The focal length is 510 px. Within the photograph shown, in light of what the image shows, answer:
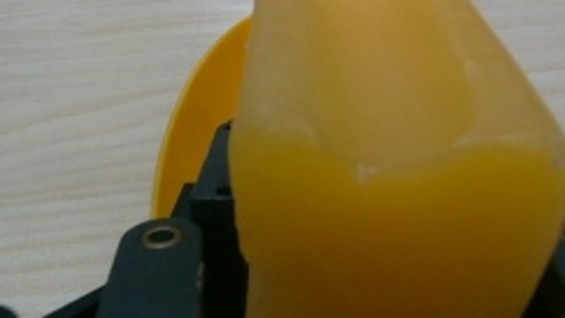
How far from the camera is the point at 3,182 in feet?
0.603

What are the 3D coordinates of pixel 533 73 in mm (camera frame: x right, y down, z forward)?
(107, -37, 209)

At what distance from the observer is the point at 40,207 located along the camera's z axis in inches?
6.97

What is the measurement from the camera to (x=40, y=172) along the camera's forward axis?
18.6 centimetres

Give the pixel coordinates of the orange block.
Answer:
[387, 154]

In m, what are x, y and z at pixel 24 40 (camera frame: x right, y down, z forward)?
(-0.120, -0.055, 0.233)

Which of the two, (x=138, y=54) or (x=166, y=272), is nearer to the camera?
(x=166, y=272)

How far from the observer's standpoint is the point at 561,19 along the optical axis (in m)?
0.230

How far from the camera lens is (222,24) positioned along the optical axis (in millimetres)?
235

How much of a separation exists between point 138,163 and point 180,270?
0.124 meters

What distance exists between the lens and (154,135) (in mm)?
195

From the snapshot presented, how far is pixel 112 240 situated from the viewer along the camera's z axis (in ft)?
0.553

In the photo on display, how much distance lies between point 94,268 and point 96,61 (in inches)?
3.94

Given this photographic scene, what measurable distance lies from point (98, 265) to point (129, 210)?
2.1 cm

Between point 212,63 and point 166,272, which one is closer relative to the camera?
point 166,272

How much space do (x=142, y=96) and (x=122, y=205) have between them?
0.052 m

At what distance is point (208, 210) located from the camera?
8.3 cm

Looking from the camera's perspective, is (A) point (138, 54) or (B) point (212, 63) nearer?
(B) point (212, 63)
